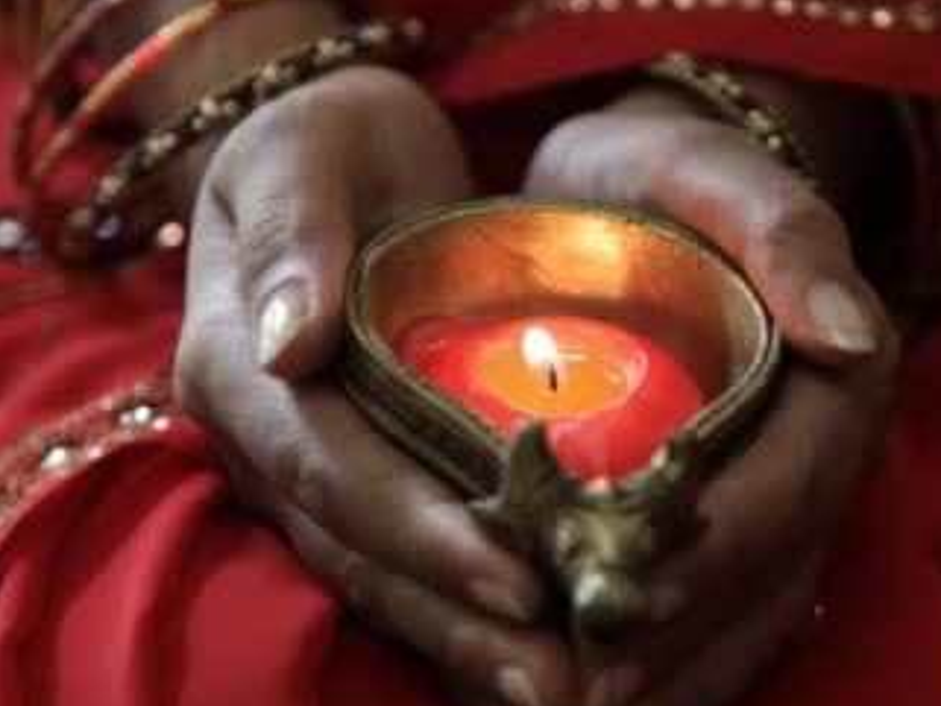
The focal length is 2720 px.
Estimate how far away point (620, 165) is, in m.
0.50
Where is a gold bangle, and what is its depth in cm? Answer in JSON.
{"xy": [171, 45], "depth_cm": 53.0}
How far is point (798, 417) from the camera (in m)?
0.43
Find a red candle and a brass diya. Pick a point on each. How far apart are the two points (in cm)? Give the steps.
Red candle: pixel (561, 385), depth ≈ 42.6 cm
Brass diya: pixel (581, 285), depth ≈ 46.2 cm
Offset in the image plane ≈ 1.6 cm
Depth offset = 46.2 − 42.6 = 3.6 cm
Distance = √(offset in the image plane² + depth offset²) = √(1.6² + 3.6²) = 3.9 cm
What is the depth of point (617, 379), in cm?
43.0
